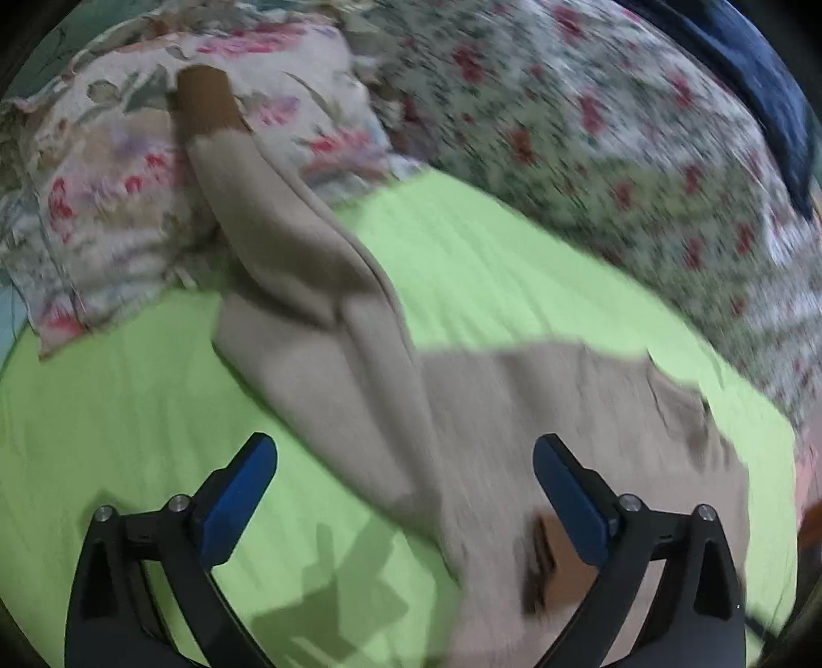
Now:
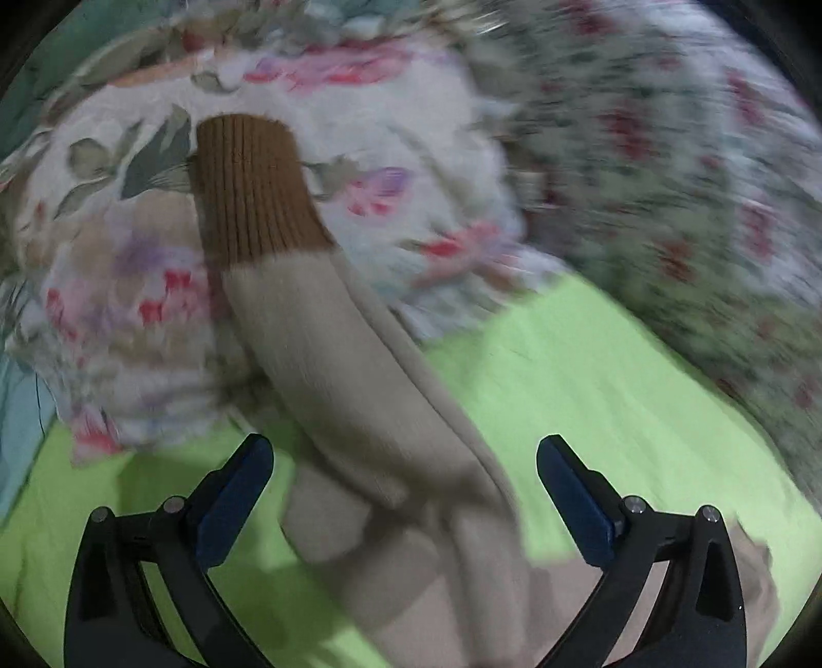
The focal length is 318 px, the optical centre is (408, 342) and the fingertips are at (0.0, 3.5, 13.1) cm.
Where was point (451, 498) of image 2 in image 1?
[339, 287]
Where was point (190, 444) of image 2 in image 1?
[143, 309]
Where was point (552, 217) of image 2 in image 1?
[414, 133]
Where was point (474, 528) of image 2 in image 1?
[361, 310]
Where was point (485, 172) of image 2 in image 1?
[356, 100]
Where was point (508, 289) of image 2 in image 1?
[380, 179]
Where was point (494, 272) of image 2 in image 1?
[368, 168]
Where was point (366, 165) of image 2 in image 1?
[271, 96]
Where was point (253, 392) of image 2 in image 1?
[193, 257]
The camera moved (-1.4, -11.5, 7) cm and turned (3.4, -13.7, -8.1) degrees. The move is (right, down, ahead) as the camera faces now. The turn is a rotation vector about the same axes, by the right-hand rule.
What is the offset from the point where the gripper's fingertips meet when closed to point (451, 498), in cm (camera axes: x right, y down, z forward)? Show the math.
Match in image 1: (339, 287)
Lens distortion: too large to triangulate
Estimated depth ≈ 15.6 cm
Right of the camera ≈ 2.4 cm
Down from the camera ≈ 8.5 cm
Offset = (right, down, depth) - fingertips = (2.4, 8.5, 15.6) - (0.0, 3.5, 13.1) = (2.4, 5.0, 2.5) cm
Between the fingers? no
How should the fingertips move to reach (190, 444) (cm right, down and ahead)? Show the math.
Match in image 1: (143, 309)
Lens distortion: too large to triangulate
Estimated depth ≈ 17.4 cm
Right of the camera ≈ -15.1 cm
Down from the camera ≈ 7.1 cm
Offset = (right, down, depth) - fingertips = (-15.1, 7.1, 17.4) - (0.0, 3.5, 13.1) = (-15.1, 3.6, 4.3) cm
Between the fingers? no
